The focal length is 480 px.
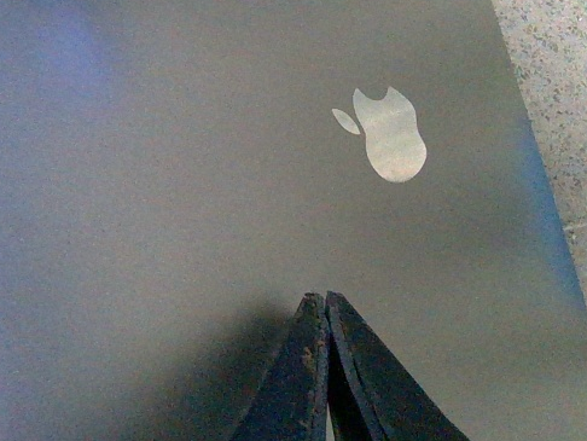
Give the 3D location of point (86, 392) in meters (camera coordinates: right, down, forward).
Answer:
(-0.038, 0.031, 0.087)

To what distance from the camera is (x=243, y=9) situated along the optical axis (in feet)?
0.388

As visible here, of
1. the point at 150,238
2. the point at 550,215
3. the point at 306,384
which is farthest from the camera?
the point at 550,215

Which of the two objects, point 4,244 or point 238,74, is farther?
point 238,74

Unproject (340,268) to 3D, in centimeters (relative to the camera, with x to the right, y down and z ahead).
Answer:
(1.1, 1.2, 12.1)

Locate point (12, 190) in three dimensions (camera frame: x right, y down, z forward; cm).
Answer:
(-5.5, -0.6, 9.1)

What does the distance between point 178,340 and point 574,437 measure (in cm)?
17.3

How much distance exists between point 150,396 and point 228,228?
0.037 m

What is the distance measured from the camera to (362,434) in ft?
0.242

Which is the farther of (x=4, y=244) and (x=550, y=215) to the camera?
(x=550, y=215)

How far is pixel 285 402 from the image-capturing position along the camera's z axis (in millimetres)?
69

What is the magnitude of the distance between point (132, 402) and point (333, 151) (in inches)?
3.04

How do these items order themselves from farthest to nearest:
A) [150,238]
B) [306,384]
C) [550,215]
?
[550,215] → [150,238] → [306,384]

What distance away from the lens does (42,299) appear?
0.089 m

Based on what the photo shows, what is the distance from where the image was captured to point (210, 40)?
0.364 ft

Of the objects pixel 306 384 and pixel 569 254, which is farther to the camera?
pixel 569 254

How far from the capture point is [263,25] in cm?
12.2

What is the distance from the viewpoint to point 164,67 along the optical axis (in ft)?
0.339

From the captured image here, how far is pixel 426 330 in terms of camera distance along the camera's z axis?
0.466ft

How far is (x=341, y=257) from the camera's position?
0.122 meters

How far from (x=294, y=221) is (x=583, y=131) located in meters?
0.193

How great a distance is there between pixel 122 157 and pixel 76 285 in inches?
1.05
